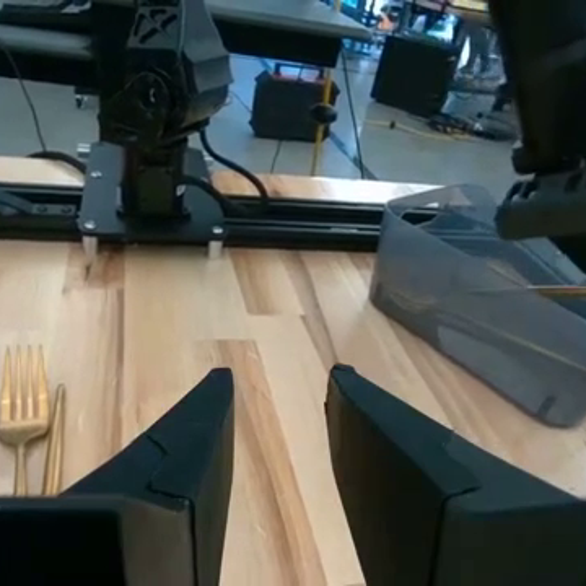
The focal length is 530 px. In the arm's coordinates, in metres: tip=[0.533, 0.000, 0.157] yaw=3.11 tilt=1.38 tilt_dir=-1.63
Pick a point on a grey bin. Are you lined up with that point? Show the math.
Grey bin: pixel (552, 349)
Going straight down, the gripper lands: below the image
Error right in the image: about 0.203 m
Error up in the image: about 0.183 m
Image right, in the arm's axes = (cos(yaw), sin(yaw)) = (cos(3.11), sin(3.11)) = (-1.000, 0.032)
Image up, in the arm's axes = (-sin(yaw), cos(yaw)) = (-0.032, -1.000)
Move = error right * image right + error up * image up = 0.203 * (-1.000, 0.032) + 0.183 * (-0.032, -1.000) = (-0.209, -0.177) m
Target = tip + move = (0.533, 0.000) + (-0.209, -0.177) = (0.324, -0.177) m
Distance to move = sqrt((-0.209)^2 + (-0.177)^2) = 0.274 m
Lined up (within 0.02 m)? 0.274 >= 0.02, so no
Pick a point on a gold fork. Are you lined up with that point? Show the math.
Gold fork: pixel (23, 422)
Going straight down, the gripper lands: below the image
Error right in the image: about -0.107 m
Error up in the image: about 0.123 m
Image right, in the arm's axes = (cos(yaw), sin(yaw)) = (cos(3.11), sin(3.11)) = (-1.000, 0.032)
Image up, in the arm's axes = (-sin(yaw), cos(yaw)) = (-0.032, -1.000)
Move = error right * image right + error up * image up = -0.107 * (-1.000, 0.032) + 0.123 * (-0.032, -1.000) = (0.103, -0.126) m
Target = tip + move = (0.533, 0.000) + (0.103, -0.126) = (0.636, -0.126) m
Distance to move = sqrt(0.103^2 + (-0.126)^2) = 0.163 m
Lined up (within 0.02 m)? 0.163 >= 0.02, so no
